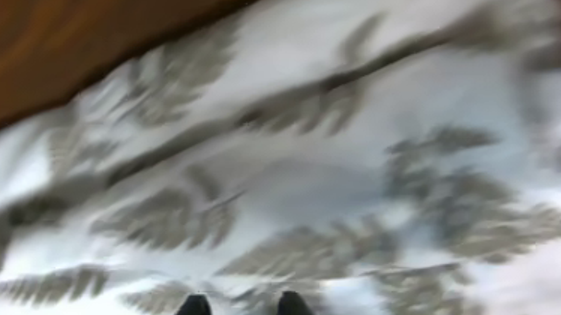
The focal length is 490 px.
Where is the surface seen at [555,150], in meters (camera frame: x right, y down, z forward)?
(0.133, -0.003, 0.247)

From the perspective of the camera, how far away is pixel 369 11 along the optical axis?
24.1 centimetres

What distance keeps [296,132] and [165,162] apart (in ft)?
0.263

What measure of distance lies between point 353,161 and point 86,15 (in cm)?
16.7

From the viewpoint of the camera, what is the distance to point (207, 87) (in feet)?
0.868

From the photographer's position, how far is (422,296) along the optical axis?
0.291 metres

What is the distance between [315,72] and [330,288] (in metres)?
0.128

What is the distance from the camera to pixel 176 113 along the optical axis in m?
0.271

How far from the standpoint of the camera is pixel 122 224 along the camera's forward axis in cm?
29.2

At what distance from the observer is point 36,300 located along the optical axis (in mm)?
315

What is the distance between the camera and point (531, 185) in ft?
0.829

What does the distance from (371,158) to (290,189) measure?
0.046 m

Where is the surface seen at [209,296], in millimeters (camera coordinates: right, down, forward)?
(-44, 84, 294)

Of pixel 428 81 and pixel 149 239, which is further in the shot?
pixel 149 239

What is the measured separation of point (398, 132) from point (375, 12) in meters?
0.061

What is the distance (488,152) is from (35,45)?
0.254 metres

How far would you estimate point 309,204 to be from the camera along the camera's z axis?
267 mm

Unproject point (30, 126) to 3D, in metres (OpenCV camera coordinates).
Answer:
(-0.155, -0.019, 0.289)

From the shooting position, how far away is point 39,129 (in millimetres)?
288

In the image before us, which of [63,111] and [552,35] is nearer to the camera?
[552,35]
